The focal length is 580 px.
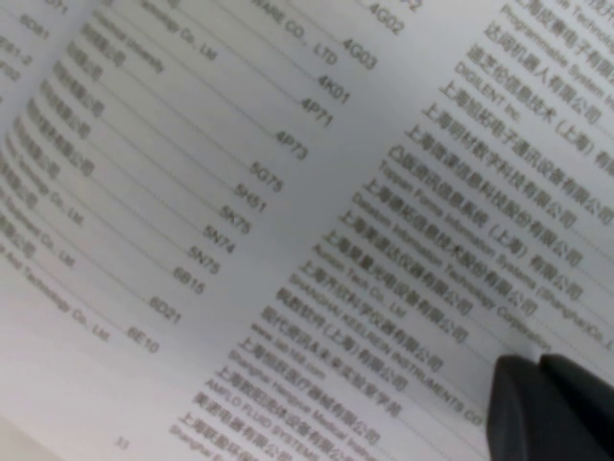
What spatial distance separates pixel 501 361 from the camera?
0.116 m

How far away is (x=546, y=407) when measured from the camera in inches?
3.69

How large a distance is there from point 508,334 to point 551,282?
1.4cm

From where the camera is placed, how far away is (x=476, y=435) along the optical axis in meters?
0.123

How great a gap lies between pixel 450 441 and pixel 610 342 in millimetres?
38

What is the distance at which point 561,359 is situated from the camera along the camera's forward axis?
114mm

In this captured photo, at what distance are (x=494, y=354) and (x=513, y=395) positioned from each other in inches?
0.80

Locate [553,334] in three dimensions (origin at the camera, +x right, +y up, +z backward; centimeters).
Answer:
(5.1, -1.9, -12.0)

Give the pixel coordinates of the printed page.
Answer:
[289,192]

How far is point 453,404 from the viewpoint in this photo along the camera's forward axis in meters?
0.123

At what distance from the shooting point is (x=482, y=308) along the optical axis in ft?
0.402

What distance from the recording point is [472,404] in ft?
0.403

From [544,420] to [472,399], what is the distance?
0.033 meters

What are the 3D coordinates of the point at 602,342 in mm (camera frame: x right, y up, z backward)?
(60, -20, -118)

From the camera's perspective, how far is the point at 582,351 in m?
0.119
